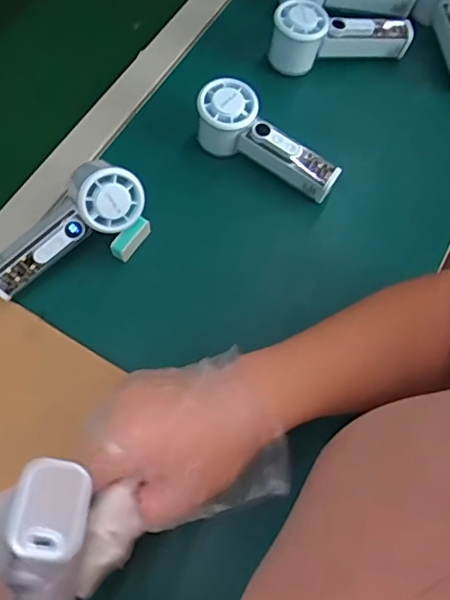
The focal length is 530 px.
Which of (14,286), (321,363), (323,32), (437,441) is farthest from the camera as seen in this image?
(323,32)

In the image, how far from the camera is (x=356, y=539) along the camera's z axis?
27.6 cm

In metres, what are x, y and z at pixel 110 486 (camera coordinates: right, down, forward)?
(-0.061, 0.098, 0.292)

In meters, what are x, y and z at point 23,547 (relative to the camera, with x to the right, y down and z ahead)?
(-0.084, 0.102, 0.231)

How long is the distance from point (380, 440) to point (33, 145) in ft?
4.799

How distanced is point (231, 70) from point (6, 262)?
0.324 metres

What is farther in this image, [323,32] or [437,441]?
[323,32]

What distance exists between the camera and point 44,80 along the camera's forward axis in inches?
53.94

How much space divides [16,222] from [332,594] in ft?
1.439

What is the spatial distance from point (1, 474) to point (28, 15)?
1.182 m

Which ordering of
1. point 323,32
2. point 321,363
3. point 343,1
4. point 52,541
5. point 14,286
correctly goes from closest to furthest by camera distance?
point 52,541 → point 321,363 → point 14,286 → point 323,32 → point 343,1

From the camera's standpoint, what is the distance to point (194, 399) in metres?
0.318

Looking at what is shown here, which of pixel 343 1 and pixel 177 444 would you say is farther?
pixel 343 1

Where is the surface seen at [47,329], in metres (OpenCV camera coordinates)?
(-0.152, 0.024, 0.460)

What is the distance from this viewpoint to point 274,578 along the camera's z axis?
298 millimetres

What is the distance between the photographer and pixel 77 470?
0.826ft

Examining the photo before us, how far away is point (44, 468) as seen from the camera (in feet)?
0.811

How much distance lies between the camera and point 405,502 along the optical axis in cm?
27.0

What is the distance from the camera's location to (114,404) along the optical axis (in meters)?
0.301

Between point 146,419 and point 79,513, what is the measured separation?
69mm

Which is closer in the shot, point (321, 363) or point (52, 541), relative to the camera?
point (52, 541)

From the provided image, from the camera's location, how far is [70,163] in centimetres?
52.2

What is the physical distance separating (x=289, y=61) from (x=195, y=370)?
1.249 ft
